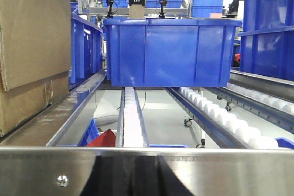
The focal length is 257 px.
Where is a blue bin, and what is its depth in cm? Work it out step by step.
Location: (168, 51)
Edge pixels: (106, 51), (232, 54)
Span in the image = sqrt((232 - 106)^2 + (54 - 51)^2) = 126 px
Physical span ≈ 32.1 cm
Depth = focal length * physical span / span in the image = 257 * 32.1 / 126 = 65.5 cm
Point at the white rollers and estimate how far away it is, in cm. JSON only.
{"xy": [221, 117], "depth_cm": 42.3}
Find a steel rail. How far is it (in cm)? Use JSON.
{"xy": [22, 179], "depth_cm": 20.8}
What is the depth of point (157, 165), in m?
0.100
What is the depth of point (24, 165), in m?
0.207
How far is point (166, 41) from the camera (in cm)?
65.9
